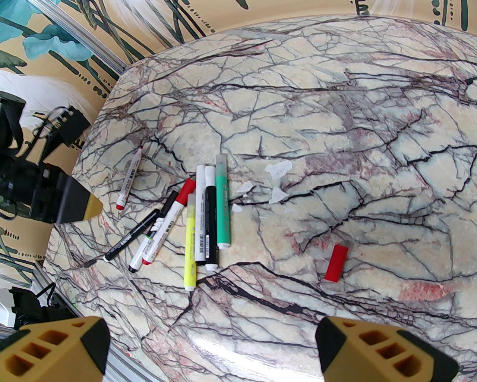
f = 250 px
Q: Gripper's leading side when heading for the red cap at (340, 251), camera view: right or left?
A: right
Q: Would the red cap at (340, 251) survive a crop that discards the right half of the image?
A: no
